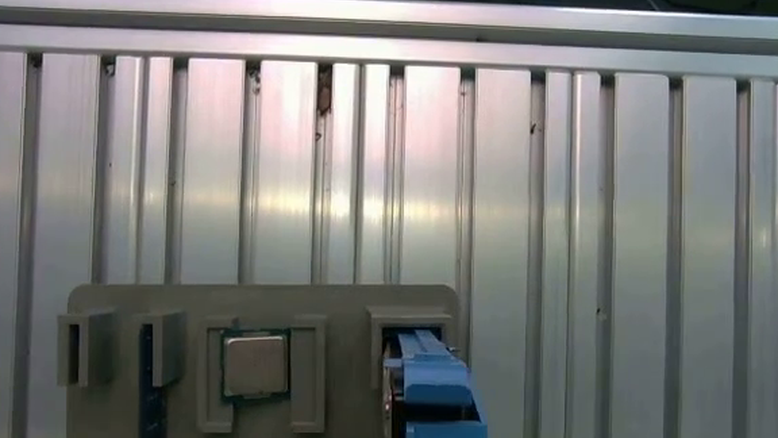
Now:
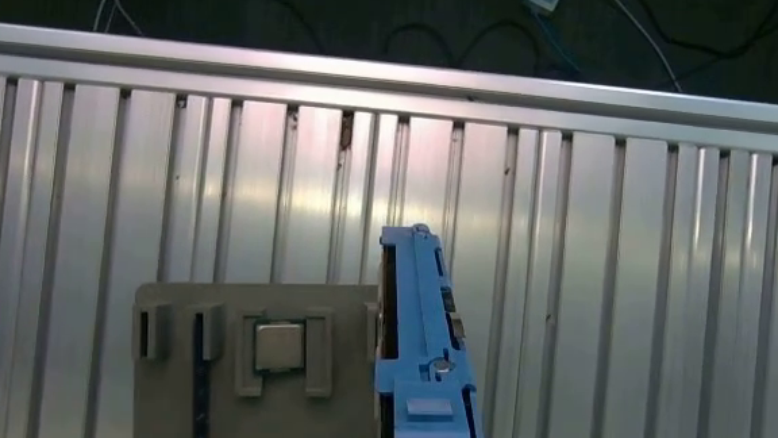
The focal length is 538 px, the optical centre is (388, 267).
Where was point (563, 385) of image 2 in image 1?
[624, 400]
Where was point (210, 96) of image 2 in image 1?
[145, 56]
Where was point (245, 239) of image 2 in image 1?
[202, 242]
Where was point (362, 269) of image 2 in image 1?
[356, 267]
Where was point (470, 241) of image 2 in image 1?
[493, 221]
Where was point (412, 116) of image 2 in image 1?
[408, 66]
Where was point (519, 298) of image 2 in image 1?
[560, 291]
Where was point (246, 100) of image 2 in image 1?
[192, 58]
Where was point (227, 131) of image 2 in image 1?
[170, 101]
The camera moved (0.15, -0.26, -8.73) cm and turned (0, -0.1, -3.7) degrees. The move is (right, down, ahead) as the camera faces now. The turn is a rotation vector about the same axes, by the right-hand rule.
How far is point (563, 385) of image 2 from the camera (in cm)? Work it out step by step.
In image 1: (624, 400)
Lens distortion: small
Without the rotation = (624, 400) rotated by (0, 0.1, 3.7) degrees = (616, 415)
Shift in x = 616 - 563 = 53 px
Pixels from centre = 616 - 388 = 228 px
Depth = (focal length * move right - pixels from centre * move ahead) / shift = (538 * 0.15 - 228 * (-8.73)) / 53 = (80.7 - (-1990.44)) / 53 = 2071.14 / 53 = 39.1 cm
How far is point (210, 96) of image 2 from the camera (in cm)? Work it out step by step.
In image 1: (145, 56)
Lens distortion: small
Without the rotation = (145, 56) rotated by (0, 0.1, 3.7) degrees = (160, 41)
Shift in y = 41 - 96 = -55 px
Pixels from centre = 41 - 267 = -226 px
Depth = (focal length * move down - pixels from centre * move ahead) / shift = (538 * (-0.26) - (-226) * (-8.73)) / (-55) = (-139.88 - 1972.98) / (-55) = -2112.86 / (-55) = 38.4 cm
